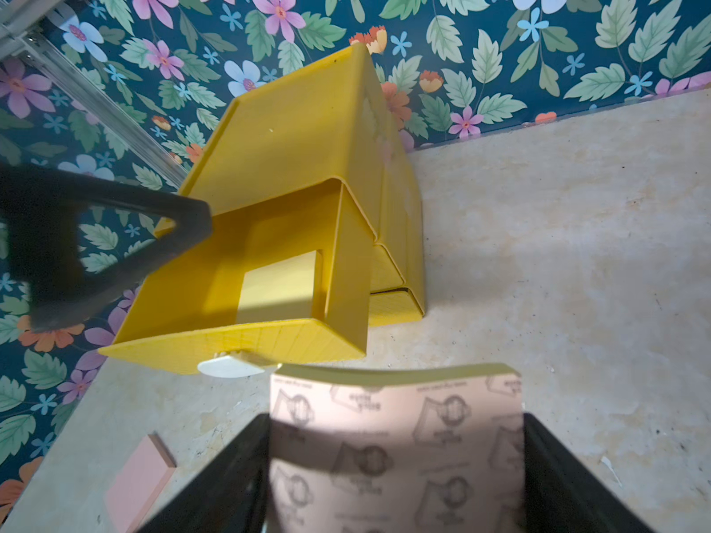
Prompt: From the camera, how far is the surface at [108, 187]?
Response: 13.1 cm

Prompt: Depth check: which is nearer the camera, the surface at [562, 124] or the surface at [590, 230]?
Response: the surface at [590, 230]

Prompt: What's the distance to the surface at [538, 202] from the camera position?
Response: 37.6 cm

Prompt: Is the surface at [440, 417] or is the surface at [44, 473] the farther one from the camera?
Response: the surface at [44, 473]

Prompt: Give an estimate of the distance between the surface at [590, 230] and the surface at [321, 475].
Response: 39.2 cm

